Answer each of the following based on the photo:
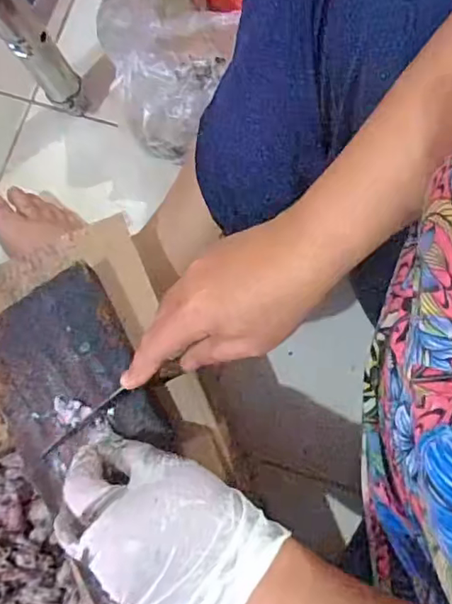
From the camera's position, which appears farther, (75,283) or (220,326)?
(75,283)

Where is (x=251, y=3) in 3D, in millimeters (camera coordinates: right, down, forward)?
(21, -242, 423)

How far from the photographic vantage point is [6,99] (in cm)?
63.1

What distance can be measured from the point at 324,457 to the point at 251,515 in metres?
0.251

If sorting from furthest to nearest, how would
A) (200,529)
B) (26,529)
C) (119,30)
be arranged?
(119,30) → (26,529) → (200,529)

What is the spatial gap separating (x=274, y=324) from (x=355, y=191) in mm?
94

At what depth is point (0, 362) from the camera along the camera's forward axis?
41.2cm

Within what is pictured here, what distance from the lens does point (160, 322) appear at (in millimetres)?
354

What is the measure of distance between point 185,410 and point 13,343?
13.3 cm

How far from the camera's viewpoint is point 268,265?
330 millimetres

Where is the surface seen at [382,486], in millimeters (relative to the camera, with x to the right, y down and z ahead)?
(110, 125, 393)

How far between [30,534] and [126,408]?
15.9cm

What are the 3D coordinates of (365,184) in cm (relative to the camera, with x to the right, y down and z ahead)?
(8.5, -7.2, 32.4)

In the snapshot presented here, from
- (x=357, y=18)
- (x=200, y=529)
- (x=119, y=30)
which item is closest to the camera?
(x=200, y=529)

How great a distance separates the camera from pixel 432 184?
0.949 ft

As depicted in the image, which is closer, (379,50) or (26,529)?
(379,50)

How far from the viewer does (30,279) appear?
0.452 m

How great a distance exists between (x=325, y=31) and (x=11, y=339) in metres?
0.331

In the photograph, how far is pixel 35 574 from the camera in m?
0.463

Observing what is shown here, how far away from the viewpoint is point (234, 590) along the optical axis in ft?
1.052

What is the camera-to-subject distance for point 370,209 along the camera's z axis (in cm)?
32.2

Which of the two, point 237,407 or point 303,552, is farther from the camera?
point 237,407

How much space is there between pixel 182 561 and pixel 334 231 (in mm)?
203
